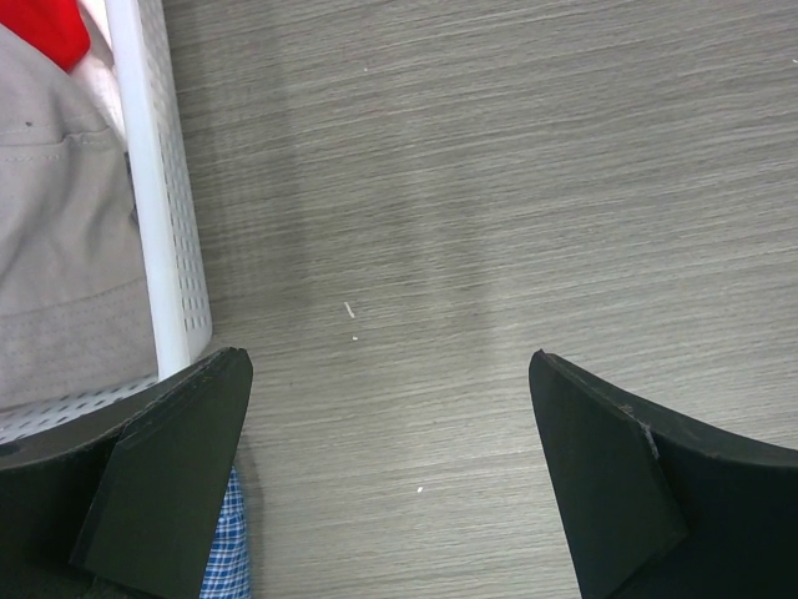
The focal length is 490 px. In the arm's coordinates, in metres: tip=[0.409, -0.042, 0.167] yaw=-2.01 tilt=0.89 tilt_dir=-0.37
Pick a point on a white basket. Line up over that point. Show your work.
White basket: pixel (167, 224)
Where the gripper would land: (414, 335)
Offset right in the image ≈ -0.096 m
Offset up in the image ≈ 0.051 m
Image right, in the arm's axes = (cos(yaw), sin(yaw)) = (cos(-2.01), sin(-2.01)) = (-0.425, -0.905)
Image up, in the arm's axes = (-sin(yaw), cos(yaw)) = (0.905, -0.425)
Move = offset right × image right + offset up × image up = -0.096 × (-0.425, -0.905) + 0.051 × (0.905, -0.425) = (0.087, 0.065) m
New position = tip + move = (0.409, -0.042) + (0.087, 0.065) = (0.496, 0.023) m
Distance to move = √(0.087² + 0.065²) = 0.109 m
Lined up to begin with (within 0.02 m)? 0.109 ≥ 0.02, so no
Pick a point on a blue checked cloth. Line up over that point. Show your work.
Blue checked cloth: pixel (226, 580)
Where the gripper would land: (414, 335)
Offset right in the image ≈ -0.106 m
Offset up in the image ≈ -0.139 m
Image right, in the arm's axes = (cos(yaw), sin(yaw)) = (cos(-2.01), sin(-2.01)) = (-0.425, -0.905)
Image up, in the arm's axes = (-sin(yaw), cos(yaw)) = (0.905, -0.425)
Move = offset right × image right + offset up × image up = -0.106 × (-0.425, -0.905) + (-0.139) × (0.905, -0.425) = (-0.081, 0.155) m
New position = tip + move = (0.409, -0.042) + (-0.081, 0.155) = (0.328, 0.113) m
Distance to move = √((-0.081)² + 0.155²) = 0.175 m
Lined up to begin with (within 0.02 m)? 0.175 ≥ 0.02, so no
